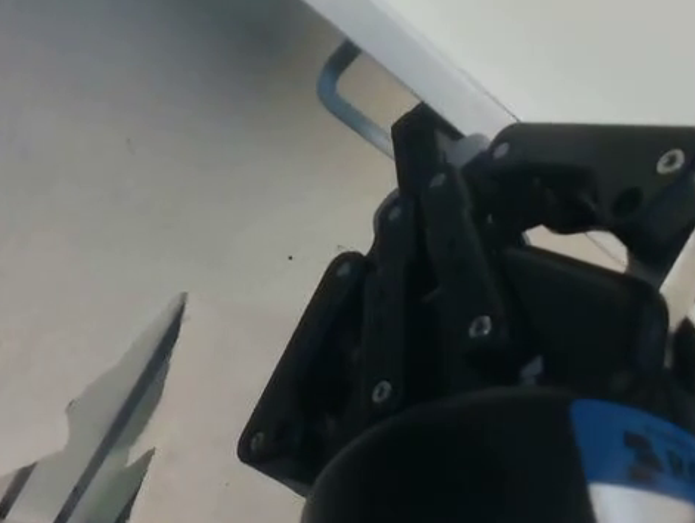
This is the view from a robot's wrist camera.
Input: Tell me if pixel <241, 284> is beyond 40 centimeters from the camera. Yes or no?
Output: yes
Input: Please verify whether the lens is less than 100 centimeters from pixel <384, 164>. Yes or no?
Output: yes
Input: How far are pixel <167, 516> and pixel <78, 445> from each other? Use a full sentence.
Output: distance from pixel <167, 516> to pixel <78, 445> is roughly 9.1 centimeters
